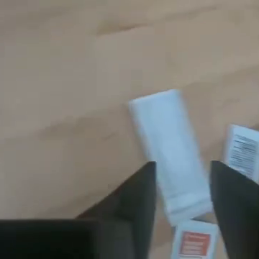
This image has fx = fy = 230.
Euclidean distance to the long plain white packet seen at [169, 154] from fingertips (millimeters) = 47
